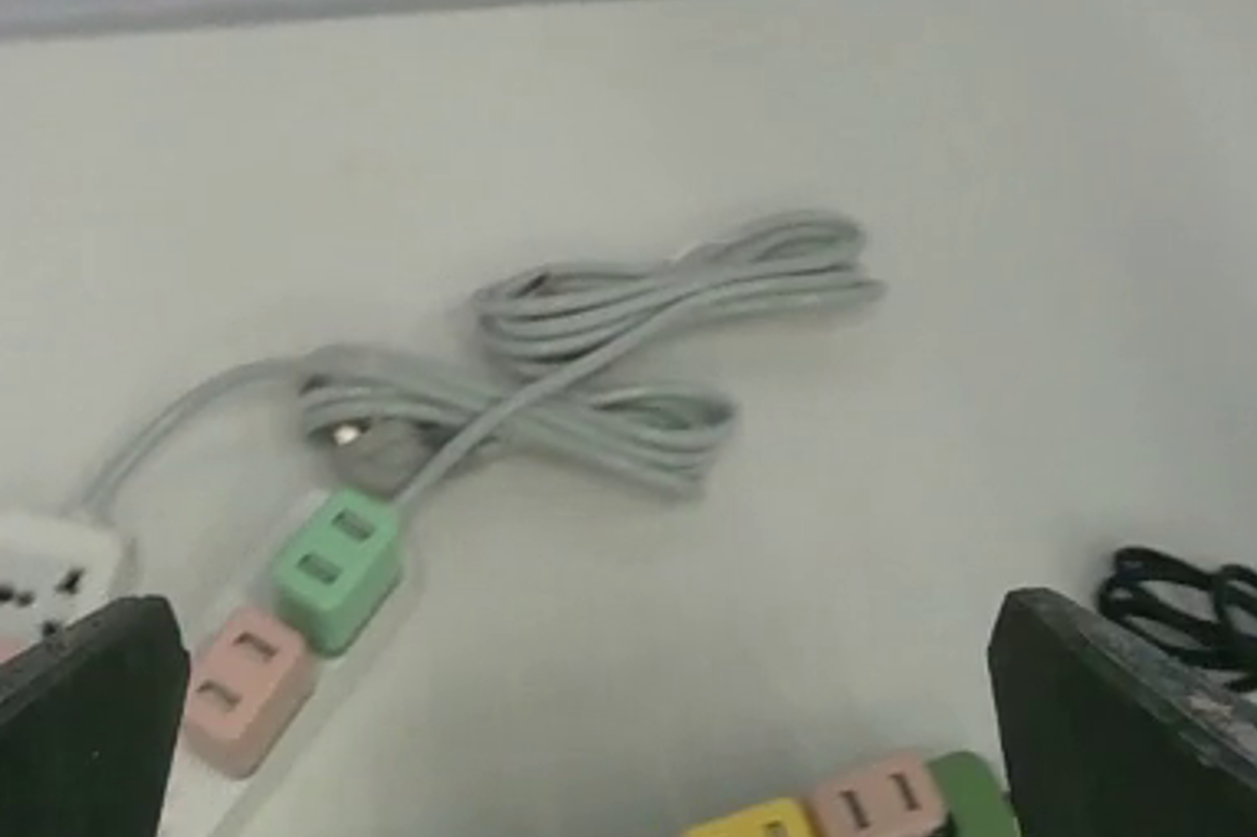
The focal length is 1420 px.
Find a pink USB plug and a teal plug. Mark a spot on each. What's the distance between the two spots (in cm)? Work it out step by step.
Pink USB plug: at (257, 667), depth ≈ 42.6 cm
Teal plug: at (333, 569), depth ≈ 44.8 cm
Gap in the image plane ≈ 3.3 cm
Depth gap = 44.8 - 42.6 = 2.2 cm
Distance = √(gap in the image plane² + depth gap²) = √(3.3² + 2.2²) = 4.0 cm
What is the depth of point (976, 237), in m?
0.653
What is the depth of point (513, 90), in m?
0.648
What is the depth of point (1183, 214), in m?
0.683
